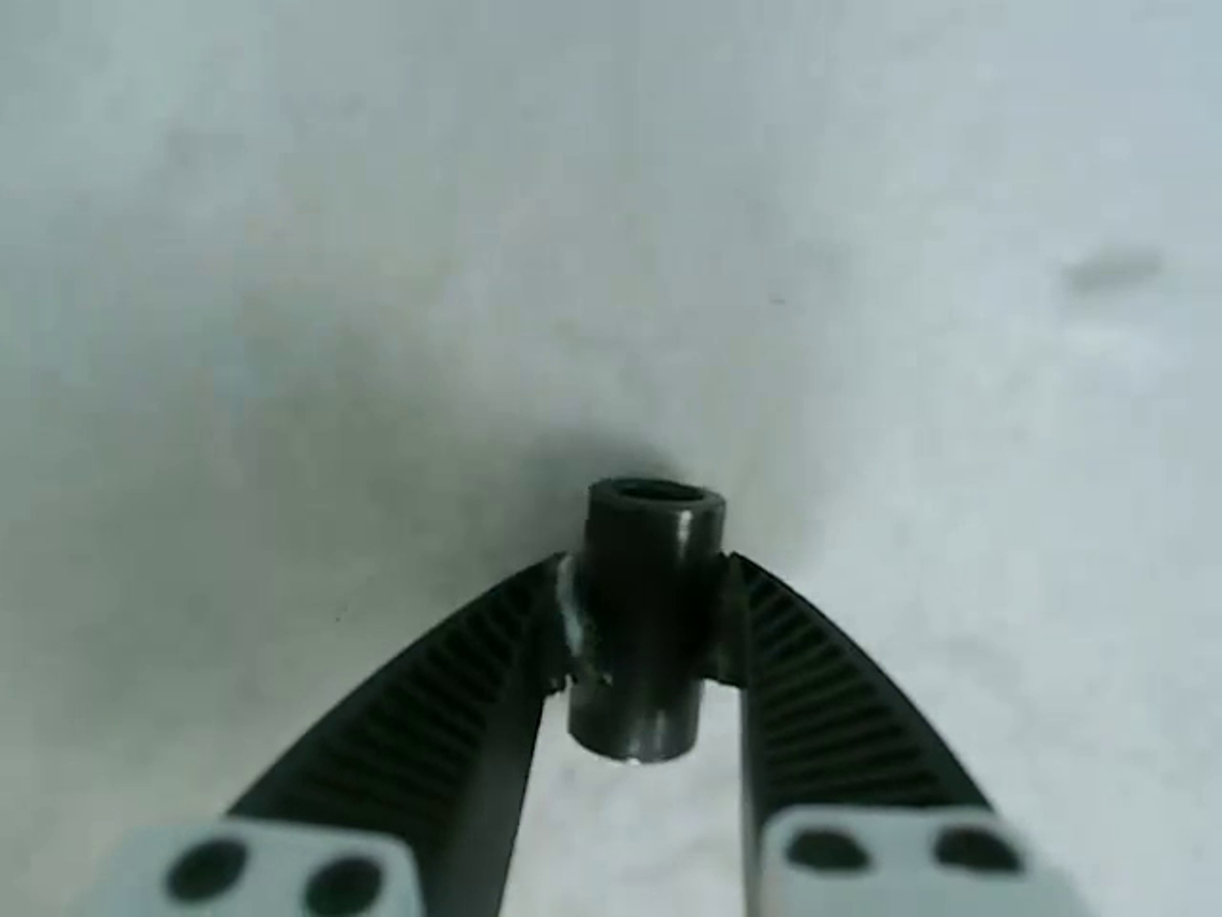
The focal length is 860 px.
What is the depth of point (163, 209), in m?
0.13
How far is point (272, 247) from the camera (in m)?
0.14
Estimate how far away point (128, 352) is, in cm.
13.7
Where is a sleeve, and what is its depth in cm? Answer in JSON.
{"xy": [648, 633], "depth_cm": 12.4}
